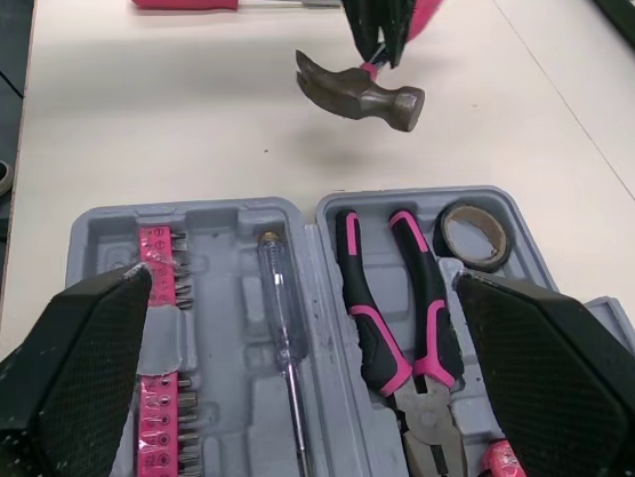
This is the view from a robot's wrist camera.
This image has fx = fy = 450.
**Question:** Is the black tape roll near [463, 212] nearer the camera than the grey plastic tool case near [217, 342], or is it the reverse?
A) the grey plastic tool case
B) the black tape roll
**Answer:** A

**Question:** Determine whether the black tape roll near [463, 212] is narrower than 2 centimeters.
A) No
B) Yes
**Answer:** A

